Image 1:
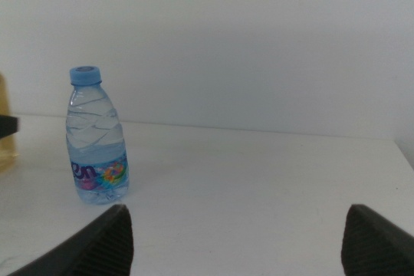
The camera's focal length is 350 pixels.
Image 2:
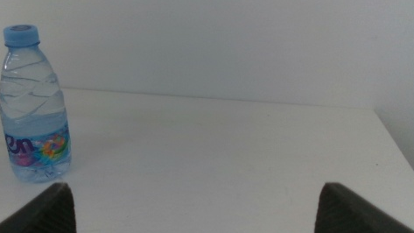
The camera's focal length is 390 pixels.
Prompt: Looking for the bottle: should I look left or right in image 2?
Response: left

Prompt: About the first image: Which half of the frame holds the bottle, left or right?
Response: left

